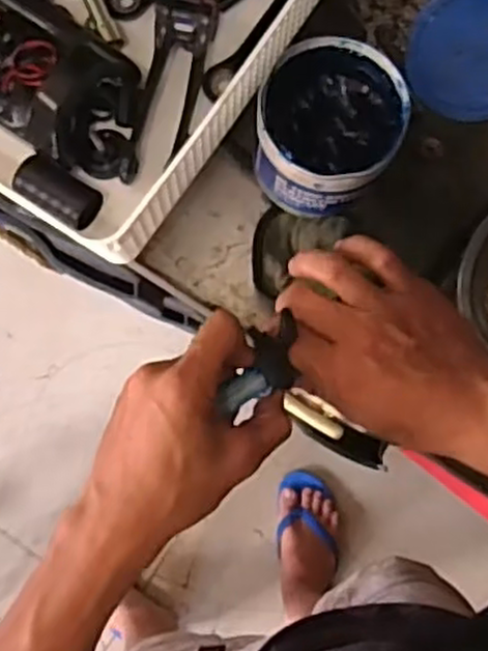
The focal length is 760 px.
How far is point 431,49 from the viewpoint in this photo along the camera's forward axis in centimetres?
57.1

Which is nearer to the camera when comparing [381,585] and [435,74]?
[435,74]

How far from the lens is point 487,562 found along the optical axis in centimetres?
133.6

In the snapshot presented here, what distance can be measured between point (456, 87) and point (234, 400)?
1.016ft

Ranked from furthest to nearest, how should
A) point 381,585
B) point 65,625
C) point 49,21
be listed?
point 381,585, point 49,21, point 65,625

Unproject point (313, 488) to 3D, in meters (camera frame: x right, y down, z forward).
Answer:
(0.124, 0.285, 1.366)

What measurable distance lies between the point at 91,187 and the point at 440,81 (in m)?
0.280

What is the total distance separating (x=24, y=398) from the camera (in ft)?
4.703

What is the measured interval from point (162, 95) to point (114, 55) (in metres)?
0.045

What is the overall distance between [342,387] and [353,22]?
0.316 meters

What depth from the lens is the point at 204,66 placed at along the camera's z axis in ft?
1.872

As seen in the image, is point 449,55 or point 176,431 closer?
point 176,431

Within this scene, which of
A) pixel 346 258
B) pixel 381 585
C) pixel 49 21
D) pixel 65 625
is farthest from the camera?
pixel 381 585

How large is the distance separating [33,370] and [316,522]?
58.6 cm

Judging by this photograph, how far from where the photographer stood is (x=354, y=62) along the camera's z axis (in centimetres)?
53.4

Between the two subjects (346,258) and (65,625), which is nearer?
(65,625)

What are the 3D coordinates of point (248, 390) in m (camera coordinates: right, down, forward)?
(0.003, 0.037, 0.454)

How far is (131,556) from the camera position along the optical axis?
40.7cm

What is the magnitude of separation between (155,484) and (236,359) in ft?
0.261

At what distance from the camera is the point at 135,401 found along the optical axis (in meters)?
0.424

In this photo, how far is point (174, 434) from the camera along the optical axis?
408mm

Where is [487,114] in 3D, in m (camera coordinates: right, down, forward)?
(0.189, -0.163, 0.571)

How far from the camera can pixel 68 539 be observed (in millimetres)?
419
